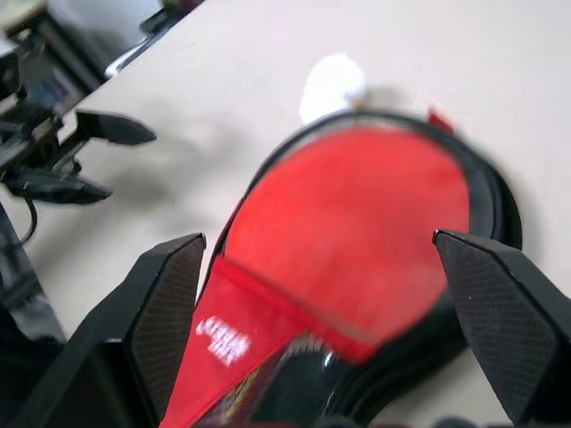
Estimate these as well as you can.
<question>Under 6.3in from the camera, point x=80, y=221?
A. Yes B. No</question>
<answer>B.</answer>
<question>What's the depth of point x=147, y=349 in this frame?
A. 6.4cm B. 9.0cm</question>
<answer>A.</answer>
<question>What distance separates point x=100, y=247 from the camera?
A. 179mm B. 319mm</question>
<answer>B.</answer>
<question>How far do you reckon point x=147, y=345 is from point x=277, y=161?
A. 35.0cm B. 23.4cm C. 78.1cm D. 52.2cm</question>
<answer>B.</answer>
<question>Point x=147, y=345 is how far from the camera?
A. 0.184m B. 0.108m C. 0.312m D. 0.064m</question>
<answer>D.</answer>
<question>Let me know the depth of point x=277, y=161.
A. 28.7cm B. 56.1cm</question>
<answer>A.</answer>
